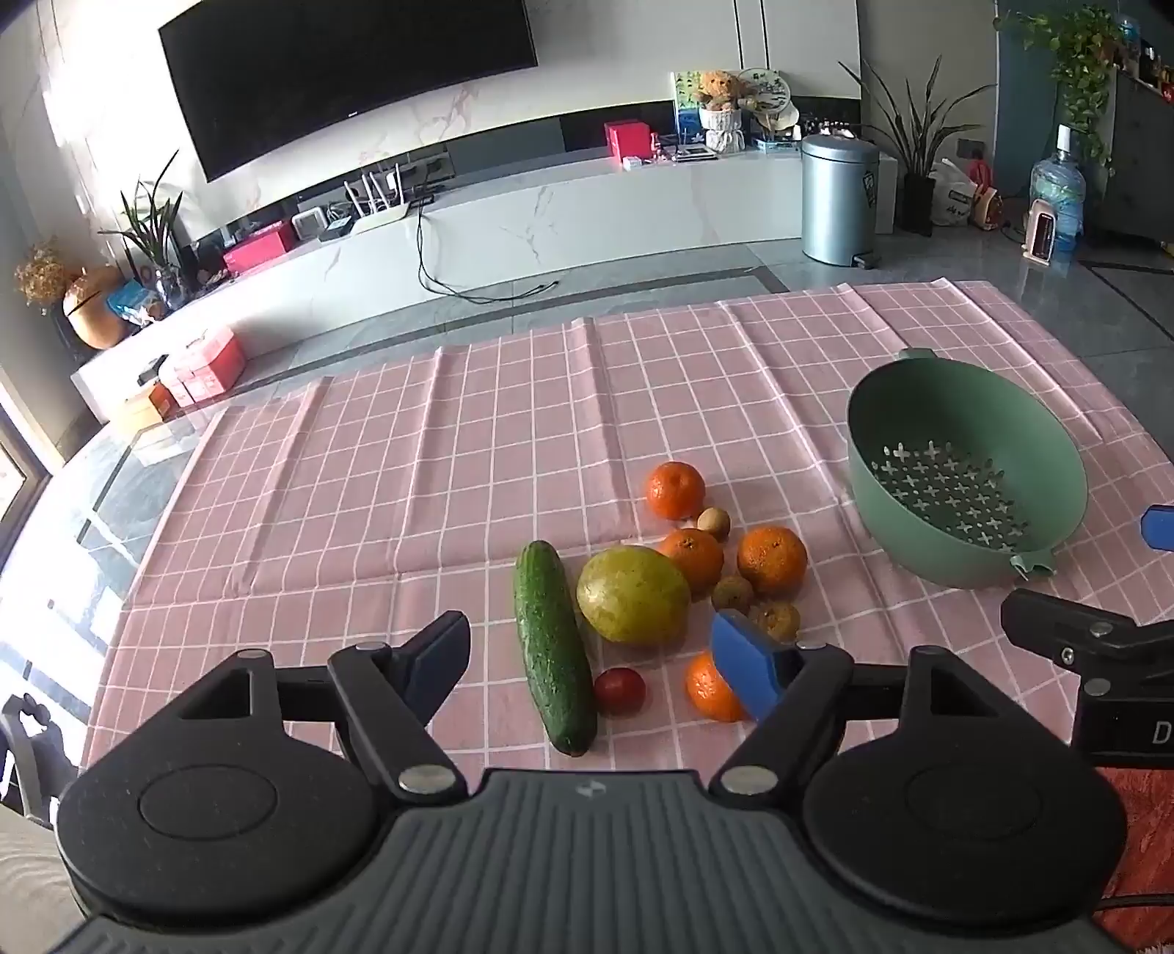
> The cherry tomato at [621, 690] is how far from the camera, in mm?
About 302 millimeters.
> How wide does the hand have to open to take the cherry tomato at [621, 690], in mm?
About 31 millimeters.
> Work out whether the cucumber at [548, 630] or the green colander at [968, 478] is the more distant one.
The green colander.
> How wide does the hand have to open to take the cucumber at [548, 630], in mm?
About 36 millimeters.
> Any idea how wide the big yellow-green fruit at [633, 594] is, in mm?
About 67 millimeters.
